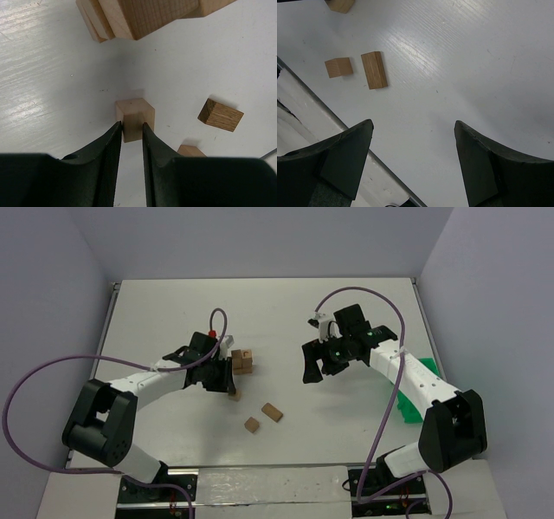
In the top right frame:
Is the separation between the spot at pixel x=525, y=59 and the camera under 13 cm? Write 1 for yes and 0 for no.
0
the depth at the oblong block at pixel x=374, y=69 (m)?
about 0.276 m
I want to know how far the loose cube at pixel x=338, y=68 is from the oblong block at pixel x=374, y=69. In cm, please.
about 6.5 cm
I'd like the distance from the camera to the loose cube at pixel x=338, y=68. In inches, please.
about 11.3 in
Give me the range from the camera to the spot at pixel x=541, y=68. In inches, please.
about 7.9 in
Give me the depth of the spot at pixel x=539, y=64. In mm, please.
about 200 mm
